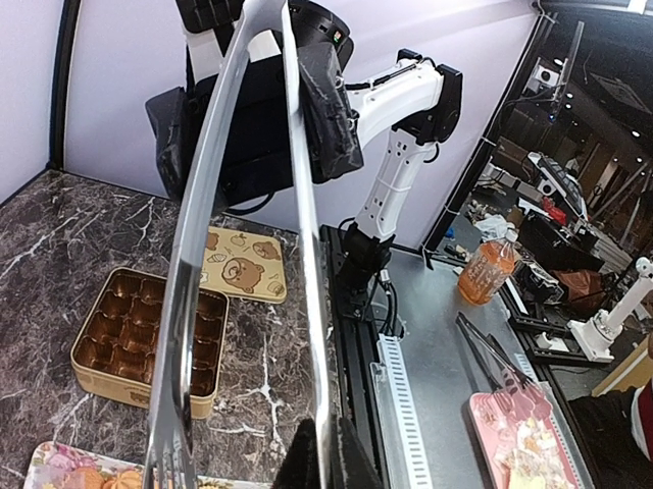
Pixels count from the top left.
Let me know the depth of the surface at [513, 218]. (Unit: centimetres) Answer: 354.1 cm
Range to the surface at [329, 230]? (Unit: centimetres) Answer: 87.2 cm
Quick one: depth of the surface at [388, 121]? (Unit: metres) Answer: 0.352 m
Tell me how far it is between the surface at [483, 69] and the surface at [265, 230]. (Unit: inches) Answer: 24.3 in
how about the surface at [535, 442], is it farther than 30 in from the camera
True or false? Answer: False
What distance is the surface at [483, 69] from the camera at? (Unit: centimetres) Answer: 65.8 cm
